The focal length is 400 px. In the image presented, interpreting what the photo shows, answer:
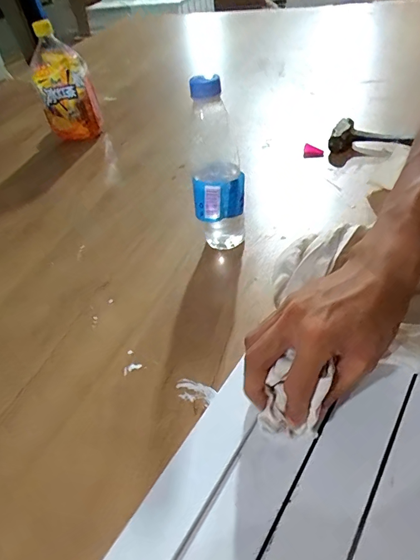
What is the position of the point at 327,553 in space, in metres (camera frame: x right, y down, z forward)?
(0.076, 0.178, 0.260)

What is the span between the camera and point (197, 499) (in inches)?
11.35

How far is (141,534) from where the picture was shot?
0.276 meters

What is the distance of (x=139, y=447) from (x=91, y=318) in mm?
170

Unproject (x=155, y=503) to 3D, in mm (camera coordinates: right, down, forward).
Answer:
(-39, 162, 289)

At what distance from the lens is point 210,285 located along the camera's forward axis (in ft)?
1.565

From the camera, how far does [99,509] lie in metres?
0.310

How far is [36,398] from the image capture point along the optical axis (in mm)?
382

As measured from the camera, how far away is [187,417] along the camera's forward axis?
1.152 feet

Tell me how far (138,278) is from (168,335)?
0.361ft

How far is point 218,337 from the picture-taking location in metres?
0.415

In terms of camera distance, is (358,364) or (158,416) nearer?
(358,364)

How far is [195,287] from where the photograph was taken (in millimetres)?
474

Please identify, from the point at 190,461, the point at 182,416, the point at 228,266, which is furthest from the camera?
the point at 228,266

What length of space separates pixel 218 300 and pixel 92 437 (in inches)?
7.64

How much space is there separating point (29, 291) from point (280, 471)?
14.17 inches

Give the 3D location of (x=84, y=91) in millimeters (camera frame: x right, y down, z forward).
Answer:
(-248, -372, 779)

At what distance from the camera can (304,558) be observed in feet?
0.851

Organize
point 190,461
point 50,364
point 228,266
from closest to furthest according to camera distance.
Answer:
point 190,461
point 50,364
point 228,266

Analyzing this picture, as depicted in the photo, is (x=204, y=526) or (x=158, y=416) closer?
(x=204, y=526)

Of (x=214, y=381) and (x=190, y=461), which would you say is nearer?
(x=190, y=461)

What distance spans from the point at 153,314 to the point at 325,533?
0.867ft

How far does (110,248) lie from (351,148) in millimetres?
421
